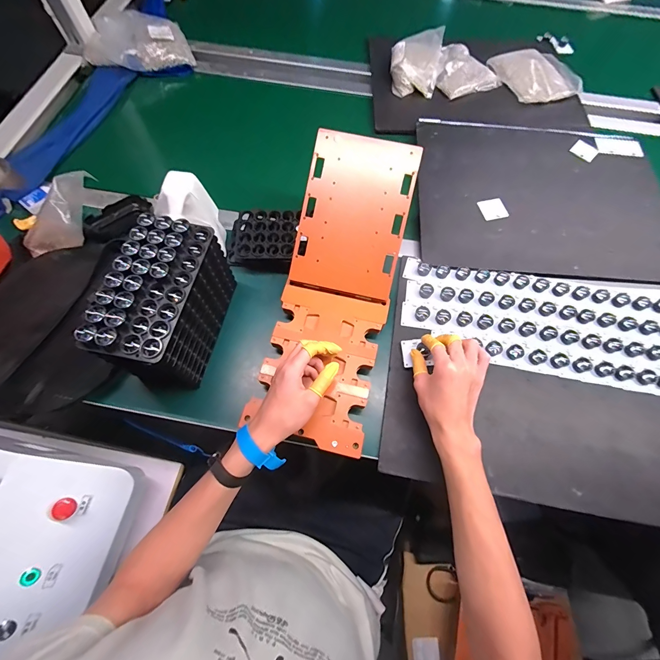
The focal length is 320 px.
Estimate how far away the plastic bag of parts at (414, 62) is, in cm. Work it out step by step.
Endpoints: (428, 29), (428, 98)
Actual size ≈ 16.4 cm
Size in pixels = 98 − 29 = 69 px
Depth = focal length × actual size / size in pixels = 320 × 16.4 / 69 = 76.1 cm
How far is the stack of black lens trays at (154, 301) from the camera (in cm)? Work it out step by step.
Endpoints: (208, 227), (145, 383)
Actual size ≈ 23.6 cm
Size in pixels = √((208 − 145)² + (383 − 227)²) = 168 px
Depth = focal length × actual size / size in pixels = 320 × 23.6 / 168 = 45.0 cm
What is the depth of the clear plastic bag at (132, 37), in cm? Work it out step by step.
Endpoints: (83, 46), (196, 63)
Actual size ≈ 27.7 cm
Size in pixels = √((196 − 83)² + (63 − 46)²) = 114 px
Depth = focal length × actual size / size in pixels = 320 × 27.7 / 114 = 77.8 cm
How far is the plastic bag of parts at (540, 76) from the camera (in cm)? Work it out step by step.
Endpoints: (486, 63), (582, 89)
Actual size ≈ 23.3 cm
Size in pixels = √((582 − 486)² + (89 − 63)²) = 99 px
Depth = focal length × actual size / size in pixels = 320 × 23.3 / 99 = 75.3 cm
